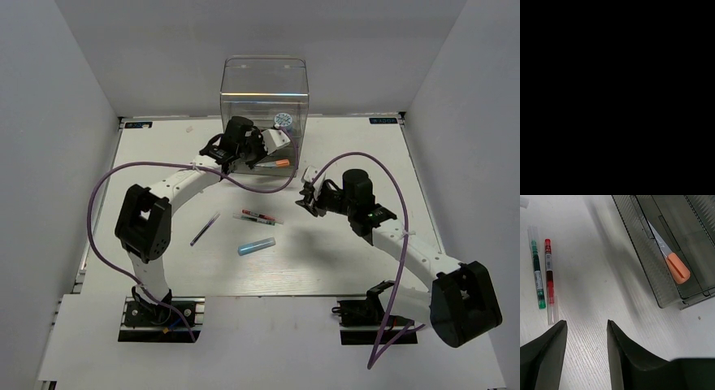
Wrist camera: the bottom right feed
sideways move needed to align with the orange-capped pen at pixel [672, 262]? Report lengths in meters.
right 0.118 meters
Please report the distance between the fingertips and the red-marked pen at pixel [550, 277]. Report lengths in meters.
~0.168 meters
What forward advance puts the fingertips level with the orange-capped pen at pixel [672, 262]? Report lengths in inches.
~5.5 inches
